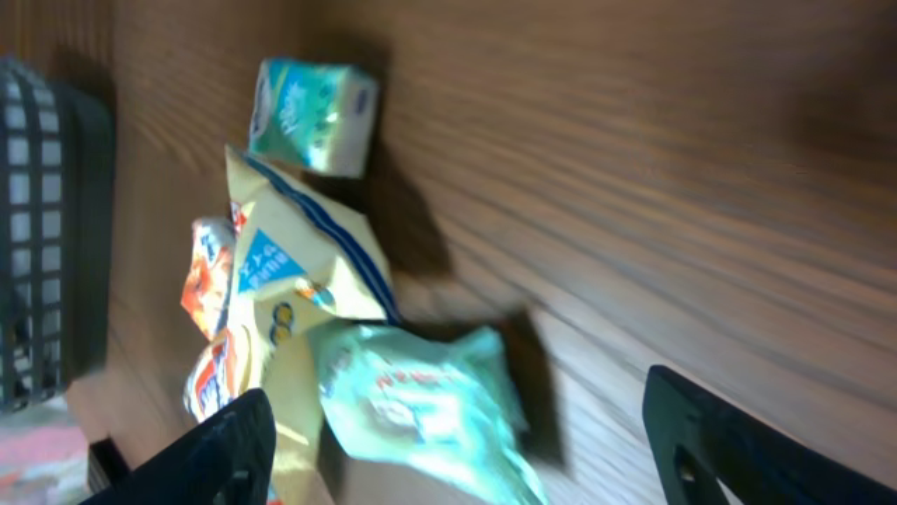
the snack bag at (x=316, y=98) or the packet at (x=418, y=397) closer to end-of-arm tool ... The packet
